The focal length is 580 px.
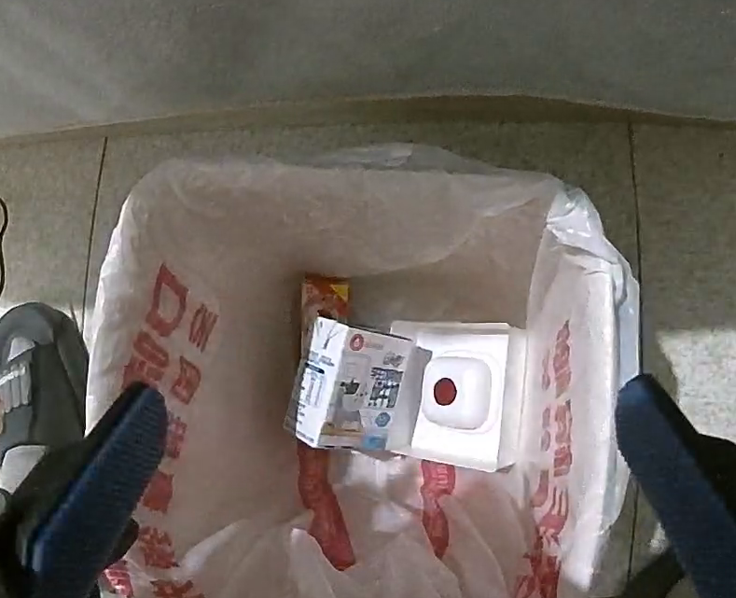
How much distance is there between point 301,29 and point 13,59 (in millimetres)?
129

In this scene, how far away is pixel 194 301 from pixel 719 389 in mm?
396

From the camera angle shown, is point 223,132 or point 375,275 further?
point 223,132

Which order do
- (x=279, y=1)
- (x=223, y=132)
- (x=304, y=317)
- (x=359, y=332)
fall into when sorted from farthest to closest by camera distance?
(x=223, y=132)
(x=304, y=317)
(x=359, y=332)
(x=279, y=1)

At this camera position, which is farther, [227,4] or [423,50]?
[423,50]

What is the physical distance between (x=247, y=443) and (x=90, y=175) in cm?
32.6

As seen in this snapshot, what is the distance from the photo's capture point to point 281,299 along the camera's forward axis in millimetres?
405

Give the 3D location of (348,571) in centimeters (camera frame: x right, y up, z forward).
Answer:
(-1.1, -13.7, 26.5)

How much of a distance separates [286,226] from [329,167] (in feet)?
0.22

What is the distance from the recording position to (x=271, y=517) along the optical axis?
1.163 feet

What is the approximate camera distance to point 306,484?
0.41 meters

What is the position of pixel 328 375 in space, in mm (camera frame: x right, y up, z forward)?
(-25, -49, 364)

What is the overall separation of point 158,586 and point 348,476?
0.663ft

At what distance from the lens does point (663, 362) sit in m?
0.41

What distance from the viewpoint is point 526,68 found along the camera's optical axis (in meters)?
0.21

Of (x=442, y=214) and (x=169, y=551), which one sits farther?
(x=169, y=551)

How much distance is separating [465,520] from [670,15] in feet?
0.99

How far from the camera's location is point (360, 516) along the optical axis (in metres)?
0.37

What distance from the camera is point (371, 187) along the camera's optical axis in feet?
0.76

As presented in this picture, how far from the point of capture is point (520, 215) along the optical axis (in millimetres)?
228

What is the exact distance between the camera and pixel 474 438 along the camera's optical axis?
0.38 metres

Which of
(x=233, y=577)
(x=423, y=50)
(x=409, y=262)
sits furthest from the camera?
(x=409, y=262)

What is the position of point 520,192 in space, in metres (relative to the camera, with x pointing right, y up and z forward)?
(0.060, 0.041, 0.218)
